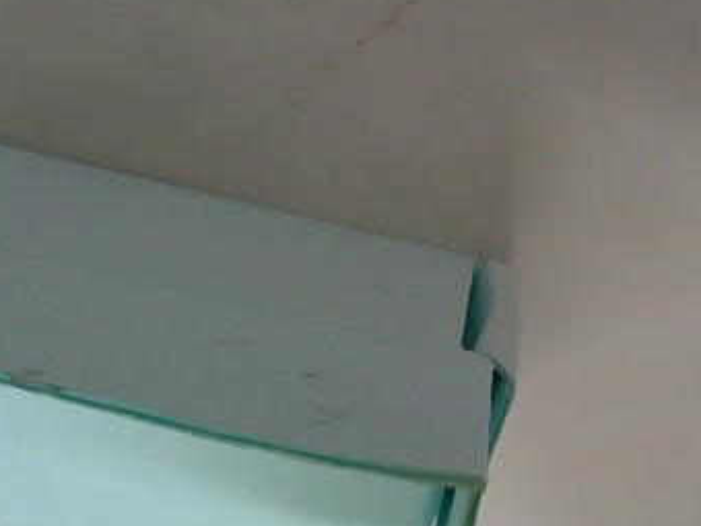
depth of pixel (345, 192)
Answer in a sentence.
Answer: From where the picture was taken, pixel (345, 192) is about 8.2 inches away.
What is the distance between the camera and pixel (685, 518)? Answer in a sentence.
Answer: In camera coordinates, pixel (685, 518) has a depth of 7.8 inches.
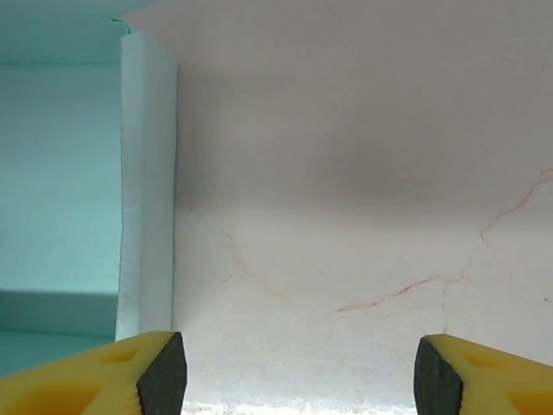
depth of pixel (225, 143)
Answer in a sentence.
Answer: From where the picture was taken, pixel (225, 143) is about 6.6 inches away.
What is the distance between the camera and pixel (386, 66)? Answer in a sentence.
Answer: In camera coordinates, pixel (386, 66) has a depth of 6.2 inches.
